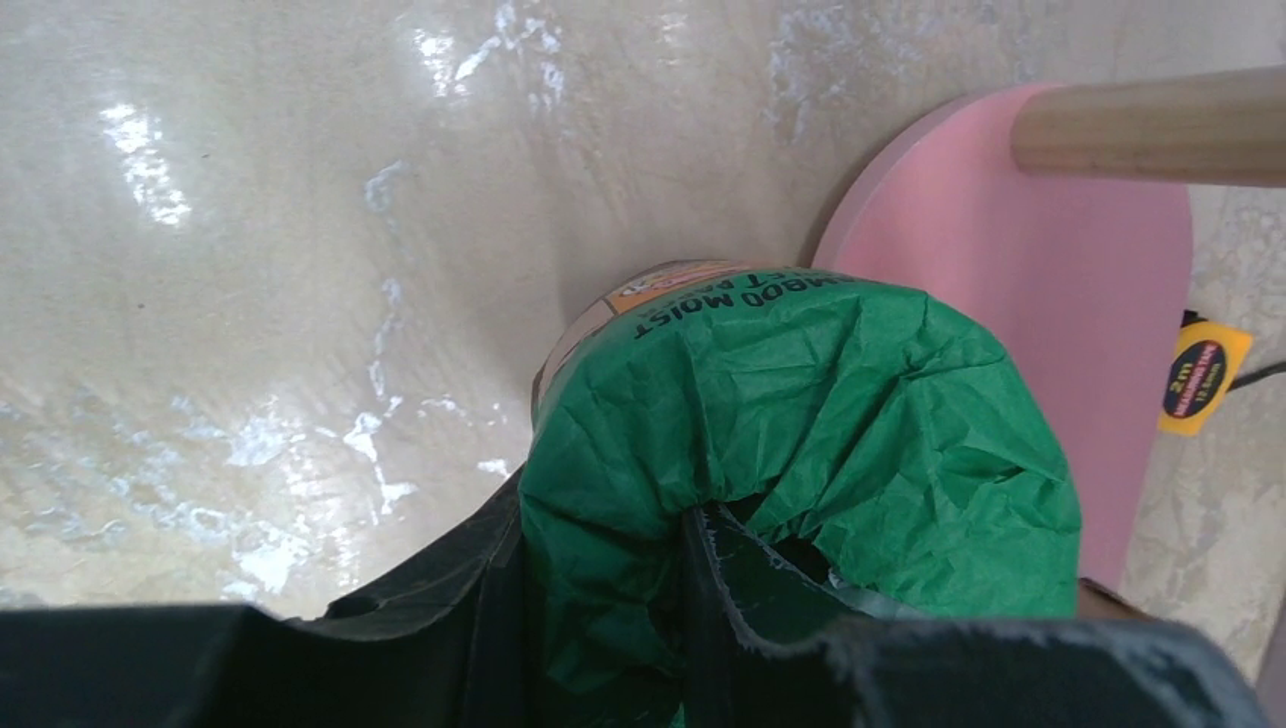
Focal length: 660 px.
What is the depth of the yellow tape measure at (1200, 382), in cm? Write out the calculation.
Real span ≈ 5.6 cm
Edges: (1183, 434), (1220, 323)
Span in pixels = √((1220 - 1183)² + (434 - 323)²) = 117 px
Depth = focal length × real span / span in pixels = 660 × 5.6 / 117 = 31.6 cm
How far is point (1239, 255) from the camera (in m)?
0.32
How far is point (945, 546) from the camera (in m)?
0.12
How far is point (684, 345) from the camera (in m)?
0.11
